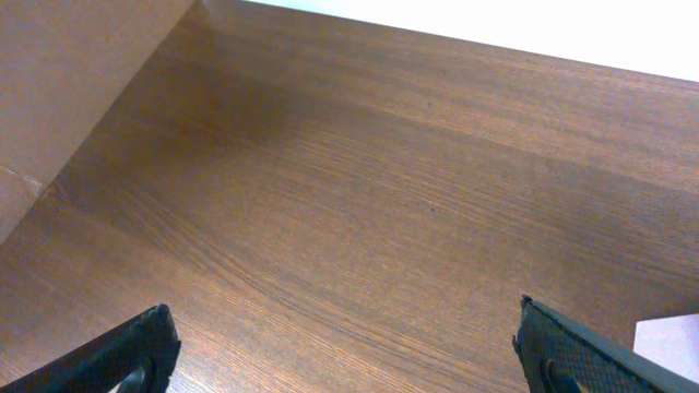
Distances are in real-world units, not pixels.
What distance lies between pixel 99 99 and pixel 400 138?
0.47 meters

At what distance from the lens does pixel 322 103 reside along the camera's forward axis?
494 mm

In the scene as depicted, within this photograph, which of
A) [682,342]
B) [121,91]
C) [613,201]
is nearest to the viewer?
[682,342]

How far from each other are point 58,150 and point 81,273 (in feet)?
0.66

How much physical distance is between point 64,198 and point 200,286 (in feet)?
0.89

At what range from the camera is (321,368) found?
354mm

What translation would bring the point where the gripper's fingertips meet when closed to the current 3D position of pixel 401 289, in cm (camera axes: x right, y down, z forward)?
(5.4, 6.3, 27.6)

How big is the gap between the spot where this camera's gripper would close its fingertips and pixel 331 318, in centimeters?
29.3

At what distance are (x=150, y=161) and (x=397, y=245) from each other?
37.1 cm

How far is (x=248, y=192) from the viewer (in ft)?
1.49

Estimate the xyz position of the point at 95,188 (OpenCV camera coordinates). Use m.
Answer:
(-0.364, -0.013, 0.500)

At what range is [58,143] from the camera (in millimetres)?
513

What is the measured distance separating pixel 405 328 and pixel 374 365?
4.7 cm

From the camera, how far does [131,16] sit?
55.1 centimetres

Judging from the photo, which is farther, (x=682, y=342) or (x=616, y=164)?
(x=616, y=164)

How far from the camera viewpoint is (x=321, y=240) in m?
0.41

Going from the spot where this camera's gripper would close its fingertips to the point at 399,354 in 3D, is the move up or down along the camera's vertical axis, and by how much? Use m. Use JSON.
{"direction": "down", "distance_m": 0.120}

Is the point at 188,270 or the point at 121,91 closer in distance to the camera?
the point at 188,270

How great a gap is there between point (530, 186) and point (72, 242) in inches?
22.87

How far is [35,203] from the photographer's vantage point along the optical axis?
1.664 feet

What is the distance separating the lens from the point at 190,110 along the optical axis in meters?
0.53

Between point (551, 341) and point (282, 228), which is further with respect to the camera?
point (282, 228)

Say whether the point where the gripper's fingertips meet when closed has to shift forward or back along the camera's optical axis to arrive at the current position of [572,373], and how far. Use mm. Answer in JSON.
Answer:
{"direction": "back", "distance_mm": 22}

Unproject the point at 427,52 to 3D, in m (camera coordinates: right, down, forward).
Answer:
(0.109, -0.204, 0.500)

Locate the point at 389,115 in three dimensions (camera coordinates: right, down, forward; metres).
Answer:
(0.051, -0.108, 0.466)

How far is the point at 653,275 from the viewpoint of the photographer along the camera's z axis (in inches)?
13.24

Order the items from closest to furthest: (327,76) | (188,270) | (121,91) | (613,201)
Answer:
(613,201) → (188,270) → (327,76) → (121,91)
